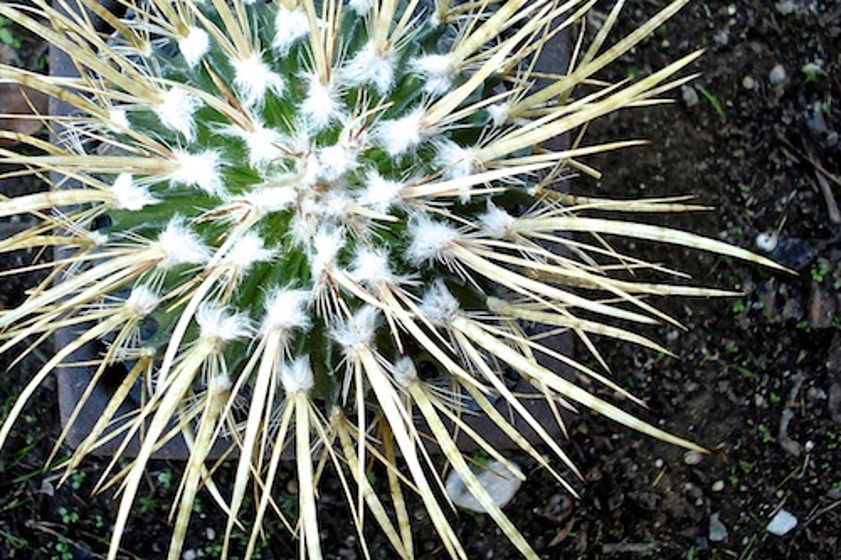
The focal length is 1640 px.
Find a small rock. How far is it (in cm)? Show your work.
Pixel: (490, 481)
Edges: (446, 493), (520, 480)
Span in the image = √((520 − 446)² + (493 − 480)²) = 75 px
Real span ≈ 1.8 cm
Depth = focal length × real span ÷ span in the image = 1640 × 1.8 ÷ 75 = 39.4 cm
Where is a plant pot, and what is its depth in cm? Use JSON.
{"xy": [79, 367], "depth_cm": 33.3}
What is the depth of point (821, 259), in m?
0.396
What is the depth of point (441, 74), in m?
0.266
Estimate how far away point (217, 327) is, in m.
0.260
